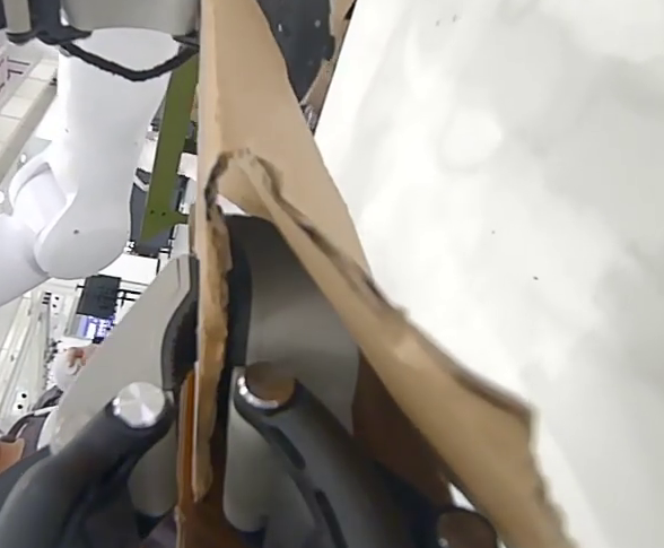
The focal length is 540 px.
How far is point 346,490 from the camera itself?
0.074m

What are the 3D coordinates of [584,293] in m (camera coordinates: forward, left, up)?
(0.245, -0.103, -0.007)

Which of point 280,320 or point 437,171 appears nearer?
point 280,320

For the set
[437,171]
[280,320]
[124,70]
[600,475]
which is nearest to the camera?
[280,320]

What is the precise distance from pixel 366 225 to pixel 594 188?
24.4cm

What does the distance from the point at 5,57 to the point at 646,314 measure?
815.0 centimetres

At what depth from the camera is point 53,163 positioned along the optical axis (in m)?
0.432

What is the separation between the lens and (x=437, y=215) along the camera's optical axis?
36.8cm

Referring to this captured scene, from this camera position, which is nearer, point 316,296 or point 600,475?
point 316,296

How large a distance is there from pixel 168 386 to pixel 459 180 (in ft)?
0.951

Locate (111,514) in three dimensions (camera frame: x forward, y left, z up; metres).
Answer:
(0.072, 0.031, -0.034)

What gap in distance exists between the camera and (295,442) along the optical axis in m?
0.080

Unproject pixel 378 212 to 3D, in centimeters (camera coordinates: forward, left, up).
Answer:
(45.3, -3.4, 5.1)

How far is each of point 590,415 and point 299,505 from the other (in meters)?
0.186

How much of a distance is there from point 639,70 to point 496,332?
0.135 meters

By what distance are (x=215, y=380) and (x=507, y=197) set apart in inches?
9.47

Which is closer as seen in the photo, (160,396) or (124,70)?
(160,396)

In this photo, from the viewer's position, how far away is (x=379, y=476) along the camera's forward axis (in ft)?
0.259

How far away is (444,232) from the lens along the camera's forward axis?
0.358m

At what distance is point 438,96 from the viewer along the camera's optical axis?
0.384 m

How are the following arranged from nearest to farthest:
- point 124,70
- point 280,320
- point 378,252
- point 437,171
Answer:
point 280,320 < point 124,70 < point 437,171 < point 378,252

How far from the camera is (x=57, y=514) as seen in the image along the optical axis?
0.064 m

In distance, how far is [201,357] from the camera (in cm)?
9.6
